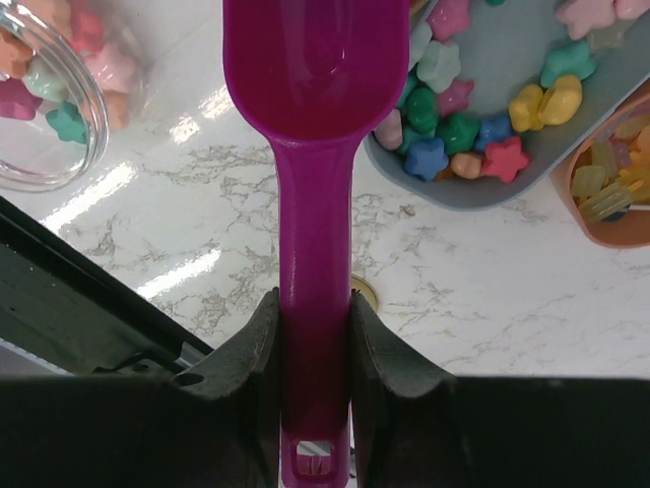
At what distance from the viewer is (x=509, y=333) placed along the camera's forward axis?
14.39 inches

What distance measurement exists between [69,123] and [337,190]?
175 mm

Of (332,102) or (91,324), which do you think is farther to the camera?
(91,324)

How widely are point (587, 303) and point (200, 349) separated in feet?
1.202

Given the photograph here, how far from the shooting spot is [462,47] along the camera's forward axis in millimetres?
198

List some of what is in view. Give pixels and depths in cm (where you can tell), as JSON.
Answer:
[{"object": "small clear jar", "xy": [41, 112]}, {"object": "grey tray", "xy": [447, 193], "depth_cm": 22.1}, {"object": "magenta scoop", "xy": [310, 61], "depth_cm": 11.8}]

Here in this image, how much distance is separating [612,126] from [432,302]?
0.182 metres

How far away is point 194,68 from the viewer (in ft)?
0.692

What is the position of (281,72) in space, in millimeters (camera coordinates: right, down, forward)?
(-12, -51, 118)

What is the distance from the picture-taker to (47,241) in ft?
0.989

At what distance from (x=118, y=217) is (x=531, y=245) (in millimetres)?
300

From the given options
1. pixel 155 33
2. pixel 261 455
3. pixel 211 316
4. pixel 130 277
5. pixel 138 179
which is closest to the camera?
pixel 261 455

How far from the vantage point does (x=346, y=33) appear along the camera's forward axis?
117 mm

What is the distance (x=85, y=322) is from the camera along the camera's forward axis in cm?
35.5

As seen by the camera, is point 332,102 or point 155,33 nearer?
point 332,102

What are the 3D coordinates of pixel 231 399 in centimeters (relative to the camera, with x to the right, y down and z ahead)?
(-1.2, 2.1, 5.3)

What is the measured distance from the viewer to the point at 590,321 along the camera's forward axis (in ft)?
1.158

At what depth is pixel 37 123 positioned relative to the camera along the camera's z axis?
0.761 feet
